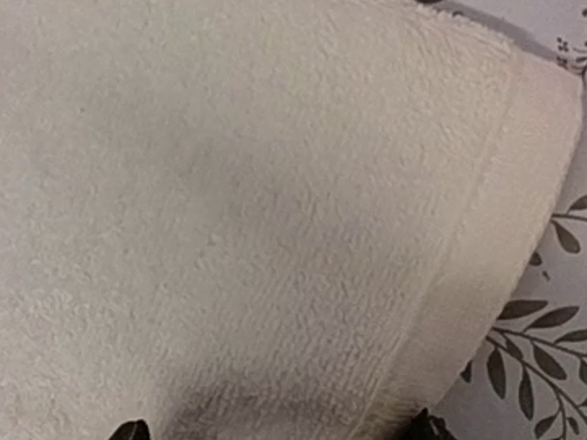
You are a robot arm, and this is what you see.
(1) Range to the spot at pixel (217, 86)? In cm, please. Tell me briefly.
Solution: 10.6 cm, roughly.
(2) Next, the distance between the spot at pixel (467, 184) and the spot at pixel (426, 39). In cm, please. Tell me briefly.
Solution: They're about 2.8 cm apart.
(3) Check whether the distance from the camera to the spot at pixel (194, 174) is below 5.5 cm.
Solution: no
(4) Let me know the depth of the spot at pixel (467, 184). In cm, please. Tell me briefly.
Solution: About 9.8 cm from the camera.
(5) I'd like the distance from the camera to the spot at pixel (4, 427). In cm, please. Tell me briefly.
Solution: About 11.6 cm from the camera.
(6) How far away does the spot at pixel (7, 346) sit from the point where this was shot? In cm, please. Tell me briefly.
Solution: It's about 11.5 cm away.
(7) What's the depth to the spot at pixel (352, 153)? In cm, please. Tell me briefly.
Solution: That's 10.1 cm.
